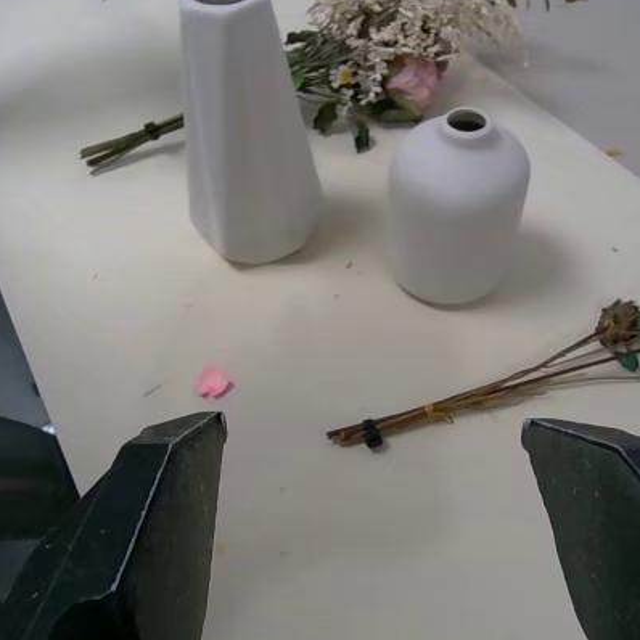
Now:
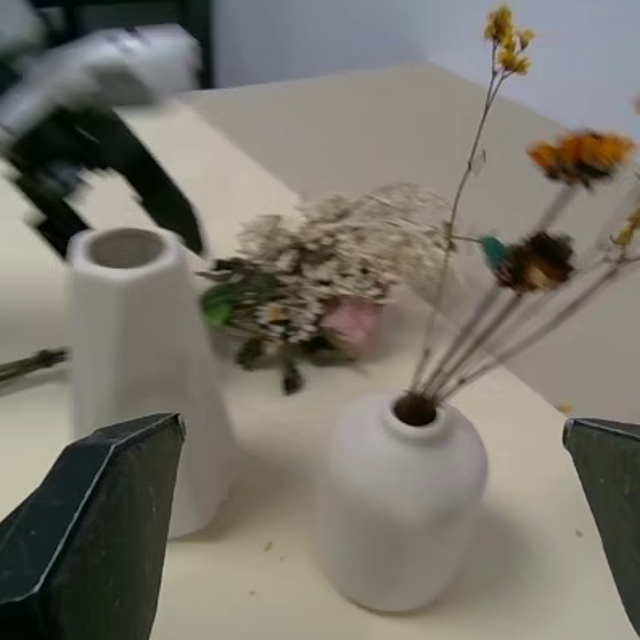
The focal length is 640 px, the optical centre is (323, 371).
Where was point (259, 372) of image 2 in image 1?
[334, 136]
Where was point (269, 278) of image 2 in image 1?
[339, 45]
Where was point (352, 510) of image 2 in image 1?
[416, 211]
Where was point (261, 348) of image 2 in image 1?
[335, 111]
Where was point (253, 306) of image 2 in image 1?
[326, 71]
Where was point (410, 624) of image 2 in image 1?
[466, 315]
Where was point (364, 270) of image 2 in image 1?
[426, 29]
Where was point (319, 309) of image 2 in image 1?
[385, 70]
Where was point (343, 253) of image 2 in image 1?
[406, 12]
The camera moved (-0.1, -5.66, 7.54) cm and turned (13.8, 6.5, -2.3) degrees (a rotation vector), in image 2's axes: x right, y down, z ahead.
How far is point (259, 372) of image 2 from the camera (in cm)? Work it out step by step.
Match in image 1: (334, 136)
Lens distortion: small
With the camera's turn undone = (334, 136) rotated by (-13.8, -6.5, 2.3) degrees = (268, 298)
Disparity in y = 298 − 372 = -74 px
Pixels from centre = 298 − 371 = -73 px
Depth = (focal length × move down − pixels from centre × move ahead) / disparity = (640 × (-5.66) − (-73) × 7.54) / (-74) = (-3622.4 − (-550.42)) / (-74) = -3071.98 / (-74) = 41.5 cm
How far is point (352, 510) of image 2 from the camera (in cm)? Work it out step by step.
Match in image 1: (416, 211)
Lens distortion: small
With the camera's turn undone = (416, 211) rotated by (-13.8, -6.5, 2.3) degrees = (344, 372)
Disparity in y = 372 − 510 = -138 px
Pixels from centre = 372 − 371 = 1 px
Depth = (focal length × move down − pixels from centre × move ahead) / disparity = (640 × (-5.66) − 1 × 7.54) / (-138) = (-3622.4 − 7.54) / (-138) = -3629.94 / (-138) = 26.3 cm
